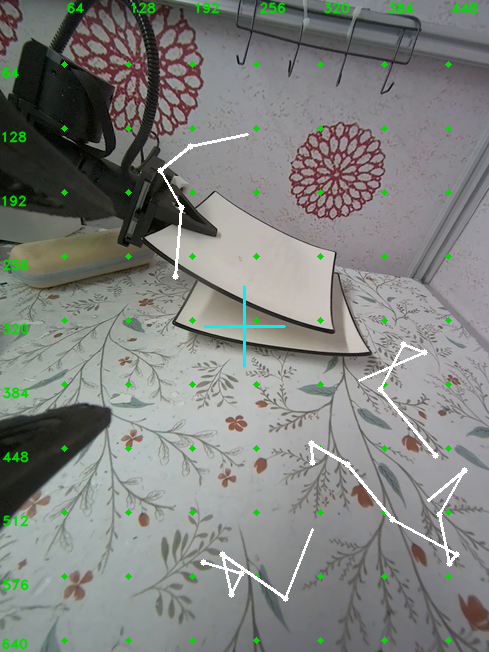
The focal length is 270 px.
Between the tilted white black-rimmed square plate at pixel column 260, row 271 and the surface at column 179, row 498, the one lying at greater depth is the tilted white black-rimmed square plate at pixel column 260, row 271.
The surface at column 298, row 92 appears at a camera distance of 0.445 metres.
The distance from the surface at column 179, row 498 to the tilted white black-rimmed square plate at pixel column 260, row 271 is 0.257 metres.
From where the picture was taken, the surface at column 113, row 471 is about 0.201 metres away.
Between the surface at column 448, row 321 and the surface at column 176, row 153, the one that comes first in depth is the surface at column 448, row 321.
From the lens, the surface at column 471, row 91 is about 0.426 metres away.
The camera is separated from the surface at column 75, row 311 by 0.335 metres.
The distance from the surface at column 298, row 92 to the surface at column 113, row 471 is 0.585 metres.
